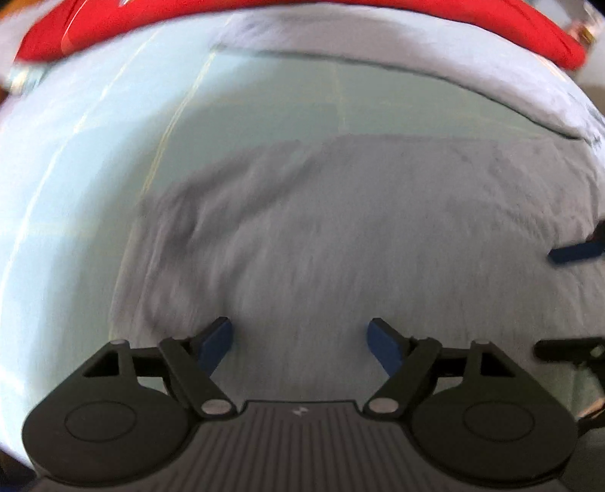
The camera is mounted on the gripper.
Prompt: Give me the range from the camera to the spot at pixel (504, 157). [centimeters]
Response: Its depth is about 20.3 cm.

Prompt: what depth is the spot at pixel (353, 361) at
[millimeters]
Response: 133 mm, roughly.

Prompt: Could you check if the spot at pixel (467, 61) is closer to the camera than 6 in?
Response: no

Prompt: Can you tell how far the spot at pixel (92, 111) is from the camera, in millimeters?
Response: I'd estimate 243 mm.

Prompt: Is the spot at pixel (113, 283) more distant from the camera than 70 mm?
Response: yes

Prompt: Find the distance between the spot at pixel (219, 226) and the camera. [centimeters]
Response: Its depth is about 16.5 cm.

